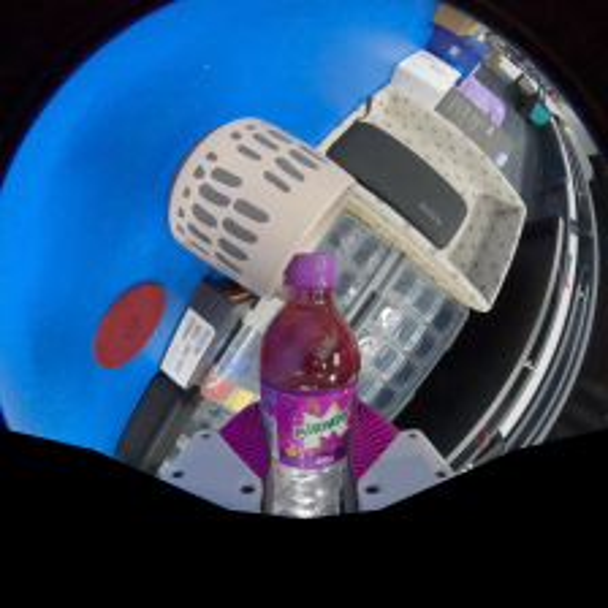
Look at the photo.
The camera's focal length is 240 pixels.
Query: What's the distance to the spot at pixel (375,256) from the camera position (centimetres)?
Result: 37
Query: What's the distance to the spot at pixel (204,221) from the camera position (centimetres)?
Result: 11
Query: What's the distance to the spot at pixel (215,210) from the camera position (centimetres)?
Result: 10
